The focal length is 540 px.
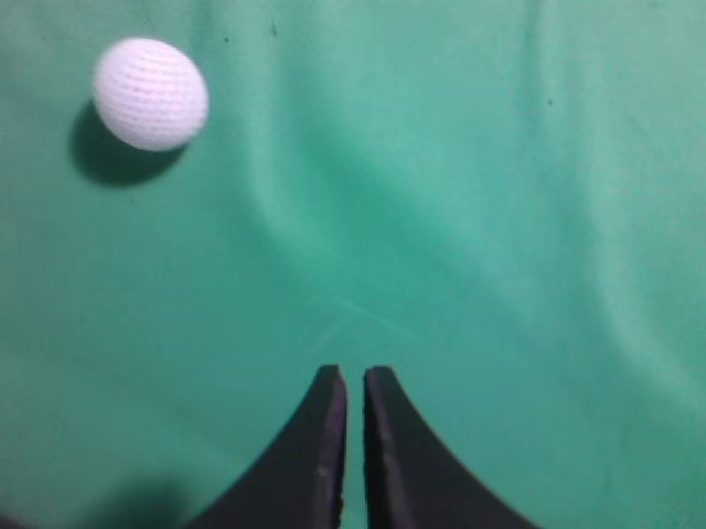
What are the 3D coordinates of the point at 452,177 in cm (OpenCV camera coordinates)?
(4.2, -2.9, 23.5)

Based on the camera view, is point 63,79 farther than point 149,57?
Yes

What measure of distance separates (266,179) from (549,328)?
139mm

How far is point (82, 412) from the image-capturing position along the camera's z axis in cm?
23.0

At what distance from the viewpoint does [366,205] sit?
234 millimetres

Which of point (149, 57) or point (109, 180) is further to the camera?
point (109, 180)

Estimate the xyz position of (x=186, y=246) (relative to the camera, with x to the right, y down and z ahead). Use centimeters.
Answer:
(-7.2, 0.0, 23.2)

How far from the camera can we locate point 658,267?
0.783 feet

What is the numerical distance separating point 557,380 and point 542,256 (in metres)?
0.055

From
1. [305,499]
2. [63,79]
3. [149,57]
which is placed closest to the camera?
[305,499]

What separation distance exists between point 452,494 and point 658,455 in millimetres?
216

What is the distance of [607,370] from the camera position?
238 mm

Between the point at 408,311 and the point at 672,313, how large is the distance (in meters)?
0.116

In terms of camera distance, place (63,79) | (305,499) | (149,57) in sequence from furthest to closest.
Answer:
(63,79), (149,57), (305,499)

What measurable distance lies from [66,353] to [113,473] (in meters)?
0.054

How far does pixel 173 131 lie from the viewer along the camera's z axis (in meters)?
0.203

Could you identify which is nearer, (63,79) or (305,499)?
(305,499)

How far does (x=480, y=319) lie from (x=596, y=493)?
0.302ft

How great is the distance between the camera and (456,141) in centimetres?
23.5

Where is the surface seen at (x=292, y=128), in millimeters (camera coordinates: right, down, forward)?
(-27, -50, 233)

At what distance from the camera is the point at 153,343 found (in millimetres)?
231

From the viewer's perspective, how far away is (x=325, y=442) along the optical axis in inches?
3.29

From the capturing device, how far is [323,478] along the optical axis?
0.242 feet
